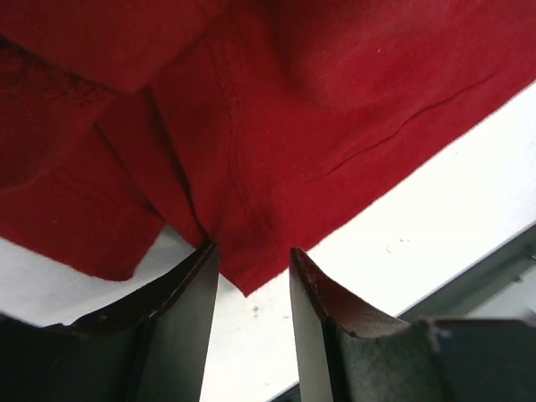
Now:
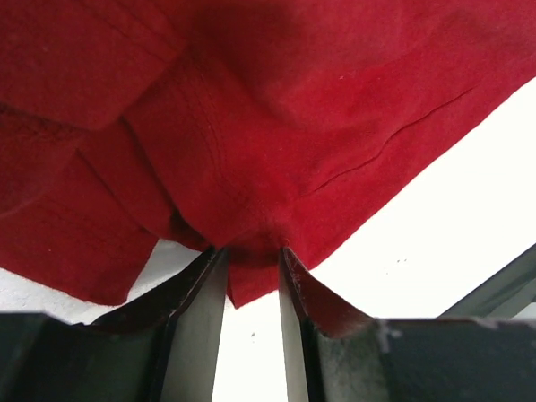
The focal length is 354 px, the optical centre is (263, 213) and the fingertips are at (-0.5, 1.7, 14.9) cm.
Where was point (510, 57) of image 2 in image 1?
out of view
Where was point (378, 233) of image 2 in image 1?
[384, 214]
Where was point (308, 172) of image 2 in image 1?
[325, 153]
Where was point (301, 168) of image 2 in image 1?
[319, 148]
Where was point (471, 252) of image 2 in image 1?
[469, 234]
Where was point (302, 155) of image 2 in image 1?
[322, 134]
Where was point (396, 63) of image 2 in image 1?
[433, 38]
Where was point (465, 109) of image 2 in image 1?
[487, 94]
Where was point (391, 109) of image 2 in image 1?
[417, 88]
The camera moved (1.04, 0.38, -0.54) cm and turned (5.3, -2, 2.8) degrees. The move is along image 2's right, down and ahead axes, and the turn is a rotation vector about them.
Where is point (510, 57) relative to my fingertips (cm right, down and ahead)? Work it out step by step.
Same point in image 1: out of view, so can't triangulate
Estimated depth ≈ 16.6 cm
Right of the camera ≈ 11.8 cm
Down from the camera ≈ -7.4 cm
From the fingertips = (right, down, depth) - fingertips = (11.8, -7.4, 16.6) - (-0.5, 1.7, 14.9) = (12.3, -9.1, 1.7) cm
Between the fingers? no
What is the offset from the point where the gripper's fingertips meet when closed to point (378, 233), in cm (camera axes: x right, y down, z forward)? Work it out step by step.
Same point in image 1: (384, 214)
Lens distortion: small
With the camera's turn undone = (384, 214) rotated by (-5.3, 2, -2.8) degrees = (399, 241)
Shift in x = 399 - 378 = 21 px
Pixels from centre = 399 - 263 = 136 px
Depth = (focal length * move right - pixels from centre * move ahead) / shift = (354 * 1.04 - 136 * (-0.54)) / 21 = (368.16 - (-73.44)) / 21 = 441.6 / 21 = 21.0 cm
Right of the camera = (x - centre x) * depth / focal length = (378 - 263) * 21.0 / 354 = 6.8 cm
Down from the camera = (y - centre y) * depth / focal length = (233 - 213) * 21.0 / 354 = 1.2 cm
From the fingertips = (right, down, depth) - fingertips = (6.8, 1.2, 21.0) - (-0.5, 1.7, 14.9) = (7.3, -0.5, 6.1) cm
Between the fingers? no
